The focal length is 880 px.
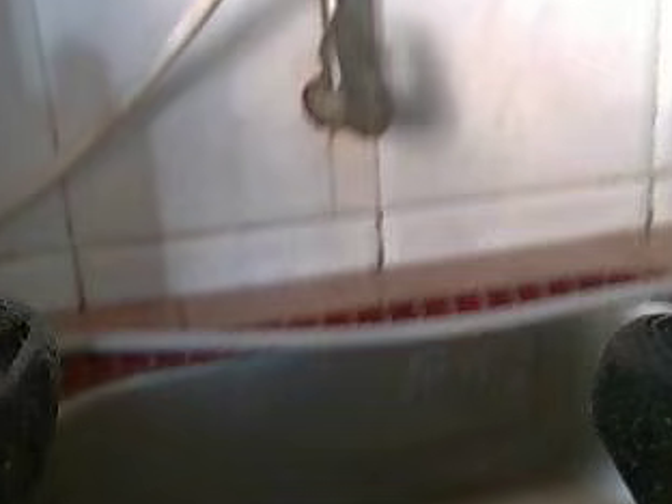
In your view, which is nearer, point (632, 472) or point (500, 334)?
point (632, 472)

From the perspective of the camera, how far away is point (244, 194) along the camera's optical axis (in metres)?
0.513

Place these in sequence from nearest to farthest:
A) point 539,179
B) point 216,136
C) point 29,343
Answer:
point 29,343
point 216,136
point 539,179

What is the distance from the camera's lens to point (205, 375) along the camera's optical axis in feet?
1.439

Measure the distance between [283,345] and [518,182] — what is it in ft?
0.676

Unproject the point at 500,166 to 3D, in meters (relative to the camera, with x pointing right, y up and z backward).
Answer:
(0.104, 0.053, -0.556)

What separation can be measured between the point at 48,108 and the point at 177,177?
81 millimetres

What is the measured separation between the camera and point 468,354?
1.553 feet

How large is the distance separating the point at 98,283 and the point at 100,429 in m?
0.113

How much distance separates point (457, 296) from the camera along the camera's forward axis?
0.496 m

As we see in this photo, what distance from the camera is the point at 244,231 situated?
0.518 metres

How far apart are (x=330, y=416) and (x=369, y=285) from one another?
90 mm

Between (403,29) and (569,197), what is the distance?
0.158 meters

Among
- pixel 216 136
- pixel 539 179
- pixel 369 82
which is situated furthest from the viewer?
pixel 539 179

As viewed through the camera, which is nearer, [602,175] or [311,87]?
[311,87]

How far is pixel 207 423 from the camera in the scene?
1.457 ft

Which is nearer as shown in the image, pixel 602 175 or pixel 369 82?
pixel 369 82

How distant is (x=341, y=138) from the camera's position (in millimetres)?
523

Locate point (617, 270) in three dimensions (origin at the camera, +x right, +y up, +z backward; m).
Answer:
(0.166, -0.012, -0.520)

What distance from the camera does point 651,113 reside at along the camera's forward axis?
57.7cm

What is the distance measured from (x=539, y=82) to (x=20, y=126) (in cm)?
31.4

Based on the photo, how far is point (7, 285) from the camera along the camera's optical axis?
1.589 ft

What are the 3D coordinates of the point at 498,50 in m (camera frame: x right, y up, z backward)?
(0.099, 0.122, -0.537)
